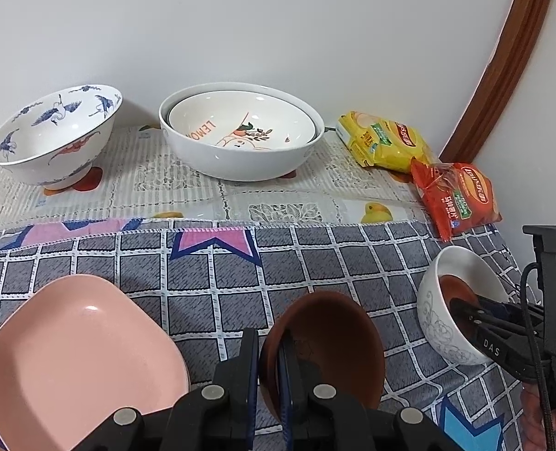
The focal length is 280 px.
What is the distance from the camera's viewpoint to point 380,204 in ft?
1.133

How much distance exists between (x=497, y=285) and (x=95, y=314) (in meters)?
0.385

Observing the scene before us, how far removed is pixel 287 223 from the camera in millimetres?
289

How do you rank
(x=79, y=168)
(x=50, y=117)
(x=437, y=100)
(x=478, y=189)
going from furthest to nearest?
(x=437, y=100) > (x=478, y=189) > (x=50, y=117) > (x=79, y=168)

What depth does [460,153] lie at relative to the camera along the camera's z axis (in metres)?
0.576

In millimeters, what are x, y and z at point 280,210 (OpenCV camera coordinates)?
(3, -15, 297)

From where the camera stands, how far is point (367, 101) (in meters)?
0.470

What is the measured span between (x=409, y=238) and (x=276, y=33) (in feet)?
1.102

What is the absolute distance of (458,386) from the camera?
20.2 centimetres

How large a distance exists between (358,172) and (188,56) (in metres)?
0.295

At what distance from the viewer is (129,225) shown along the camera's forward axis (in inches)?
9.36

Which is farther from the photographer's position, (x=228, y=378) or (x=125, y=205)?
(x=125, y=205)

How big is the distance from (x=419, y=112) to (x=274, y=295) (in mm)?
509

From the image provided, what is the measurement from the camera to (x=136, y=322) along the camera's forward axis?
16.4 cm

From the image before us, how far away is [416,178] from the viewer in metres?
0.366

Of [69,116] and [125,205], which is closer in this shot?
[125,205]

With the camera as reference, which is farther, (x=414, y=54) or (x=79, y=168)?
(x=414, y=54)

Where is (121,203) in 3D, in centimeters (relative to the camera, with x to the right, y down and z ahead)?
(-16.6, -2.8, 26.9)

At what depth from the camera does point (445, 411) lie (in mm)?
186

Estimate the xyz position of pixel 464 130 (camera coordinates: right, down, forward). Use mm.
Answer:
(439, -241, 541)

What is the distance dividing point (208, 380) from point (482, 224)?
442 mm

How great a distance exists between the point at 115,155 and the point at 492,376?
0.537 meters

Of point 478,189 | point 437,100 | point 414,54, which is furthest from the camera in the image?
point 437,100
